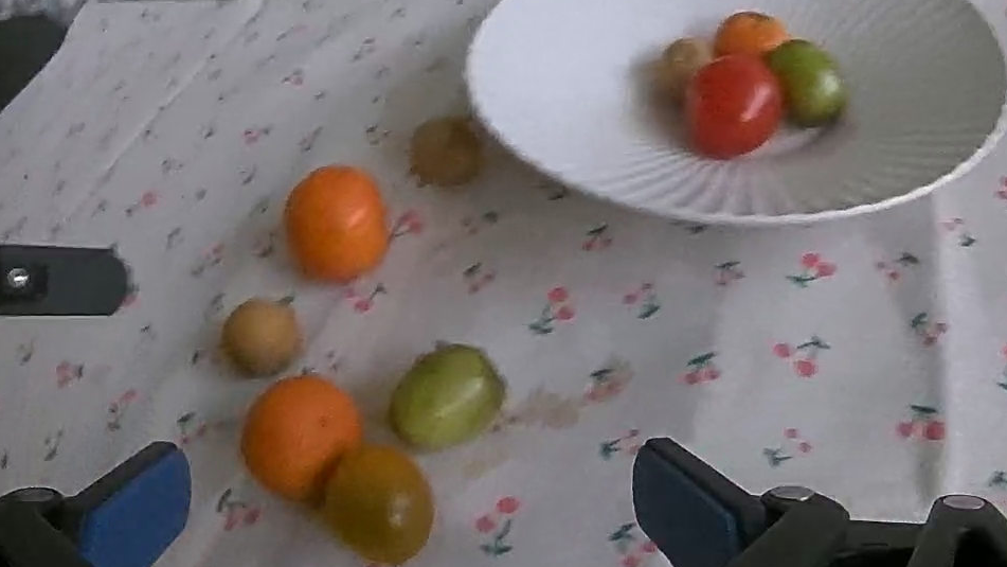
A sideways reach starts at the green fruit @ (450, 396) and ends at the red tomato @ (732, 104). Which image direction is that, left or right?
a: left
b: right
b
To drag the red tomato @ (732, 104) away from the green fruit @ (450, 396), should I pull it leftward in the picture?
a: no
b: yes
a
